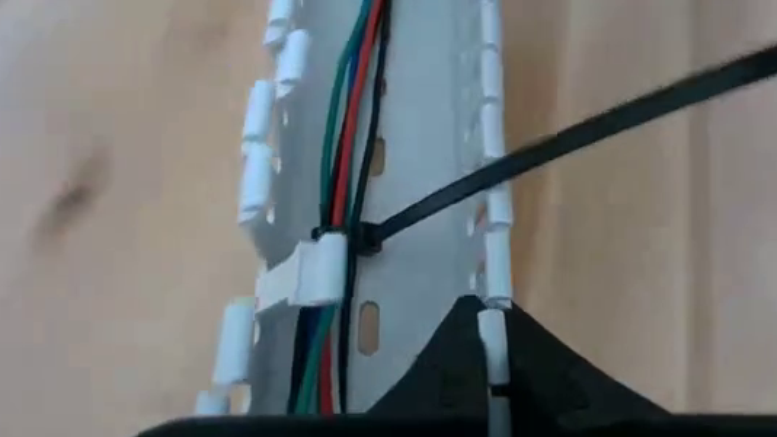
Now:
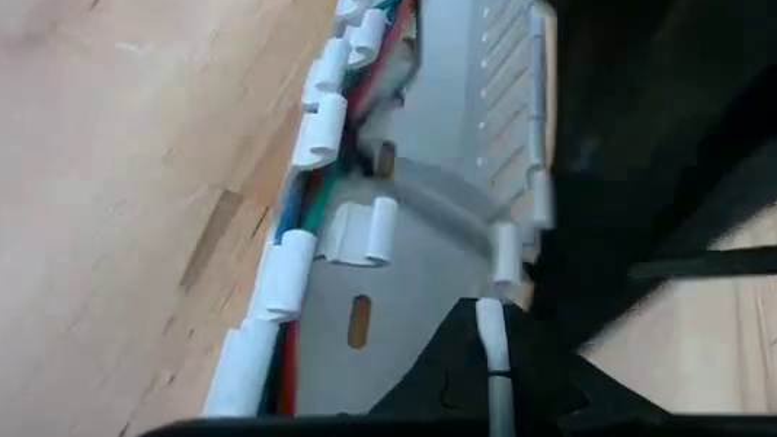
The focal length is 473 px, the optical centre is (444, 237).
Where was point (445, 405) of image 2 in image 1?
on the gripper
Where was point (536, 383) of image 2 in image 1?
on the gripper
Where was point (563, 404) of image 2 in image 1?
on the gripper
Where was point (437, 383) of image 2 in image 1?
on the gripper
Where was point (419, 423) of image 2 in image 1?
on the gripper
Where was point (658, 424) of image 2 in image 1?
on the gripper
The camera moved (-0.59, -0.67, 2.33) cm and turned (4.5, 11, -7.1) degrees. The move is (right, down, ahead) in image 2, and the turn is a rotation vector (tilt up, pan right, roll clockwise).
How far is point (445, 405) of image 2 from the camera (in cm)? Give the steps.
Same point in image 1: it moves with the camera, so can't triangulate
Depth by eye ≈ 6.0 cm
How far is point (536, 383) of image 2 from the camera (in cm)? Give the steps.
Same point in image 1: it moves with the camera, so can't triangulate
Depth by eye ≈ 6.7 cm
